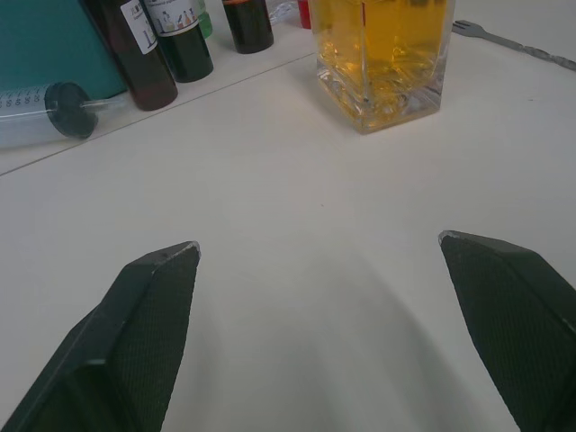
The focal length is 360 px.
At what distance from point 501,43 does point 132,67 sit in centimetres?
27.6

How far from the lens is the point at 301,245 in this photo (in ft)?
0.539

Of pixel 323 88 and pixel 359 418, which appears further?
pixel 323 88

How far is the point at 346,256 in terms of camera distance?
15.6 centimetres

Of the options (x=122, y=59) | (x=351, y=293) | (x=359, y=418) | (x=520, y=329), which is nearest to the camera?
(x=520, y=329)

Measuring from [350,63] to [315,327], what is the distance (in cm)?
15.0

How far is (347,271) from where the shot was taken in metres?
0.150

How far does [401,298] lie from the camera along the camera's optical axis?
137mm

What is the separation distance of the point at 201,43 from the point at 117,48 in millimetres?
75

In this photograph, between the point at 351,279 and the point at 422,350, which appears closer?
the point at 422,350

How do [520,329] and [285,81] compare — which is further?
[285,81]

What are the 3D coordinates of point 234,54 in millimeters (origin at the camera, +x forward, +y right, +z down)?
(342, -51, -156)

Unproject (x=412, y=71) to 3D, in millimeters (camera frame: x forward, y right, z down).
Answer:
(197, 70, -80)

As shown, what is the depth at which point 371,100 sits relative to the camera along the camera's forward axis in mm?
204

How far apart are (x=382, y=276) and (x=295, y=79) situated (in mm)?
196

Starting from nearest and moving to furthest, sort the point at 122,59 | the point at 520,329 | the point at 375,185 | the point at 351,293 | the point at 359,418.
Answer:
1. the point at 520,329
2. the point at 359,418
3. the point at 351,293
4. the point at 375,185
5. the point at 122,59

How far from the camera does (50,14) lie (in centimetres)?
25.3

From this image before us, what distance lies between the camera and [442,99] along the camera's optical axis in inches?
8.93

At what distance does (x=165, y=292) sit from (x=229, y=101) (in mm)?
231

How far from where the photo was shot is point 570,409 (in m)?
0.057

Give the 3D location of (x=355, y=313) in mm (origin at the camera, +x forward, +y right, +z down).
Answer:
(136, 26, 38)

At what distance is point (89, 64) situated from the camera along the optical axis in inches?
11.16

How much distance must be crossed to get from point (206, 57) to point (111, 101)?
91mm
